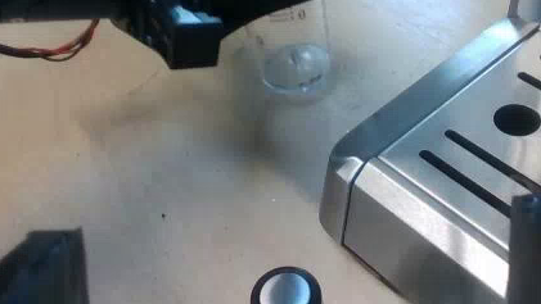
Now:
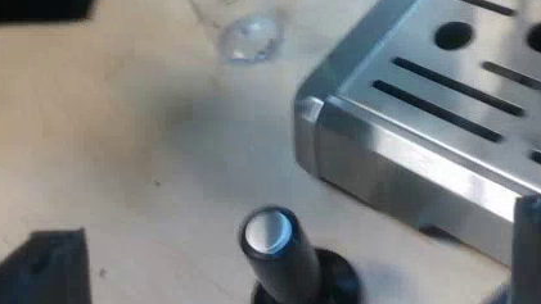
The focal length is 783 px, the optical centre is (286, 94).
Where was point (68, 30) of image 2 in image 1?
[100, 36]
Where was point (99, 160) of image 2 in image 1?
[106, 178]
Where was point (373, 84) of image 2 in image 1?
[420, 153]
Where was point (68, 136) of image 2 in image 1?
[78, 146]
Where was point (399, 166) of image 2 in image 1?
[436, 249]
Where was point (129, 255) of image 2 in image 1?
[118, 287]
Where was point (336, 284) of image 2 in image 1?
out of view
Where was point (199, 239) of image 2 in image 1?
[198, 284]
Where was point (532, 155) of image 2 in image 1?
out of view
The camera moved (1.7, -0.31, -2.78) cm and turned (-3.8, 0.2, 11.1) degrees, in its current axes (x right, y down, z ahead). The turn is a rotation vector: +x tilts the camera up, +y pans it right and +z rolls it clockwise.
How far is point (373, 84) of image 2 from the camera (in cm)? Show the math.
Same point in image 1: (420, 153)
Lens distortion: small
Without the rotation = (420, 153) rotated by (3.8, -0.2, -11.1) degrees = (421, 75)
Parallax in x = 421 - 373 = 48 px
Pixels from centre = 421 - 286 = 135 px
Depth = (focal length · move right - pixels from centre · move ahead) / parallax = (783 · 1.7 - 135 · (-2.78)) / 48 = (1331.1 - (-375.3)) / 48 = 1706.4 / 48 = 35.6 cm
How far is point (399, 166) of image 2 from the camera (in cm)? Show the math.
Same point in image 1: (436, 249)
Lens distortion: small
Without the rotation = (436, 249) rotated by (3.8, -0.2, -11.1) degrees = (454, 165)
Parallax in x = 454 - 399 = 55 px
Pixels from centre = 454 - 286 = 168 px
Depth = (focal length · move right - pixels from centre · move ahead) / parallax = (783 · 1.7 - 168 · (-2.78)) / 55 = (1331.1 - (-467.04)) / 55 = 1798.14 / 55 = 32.7 cm
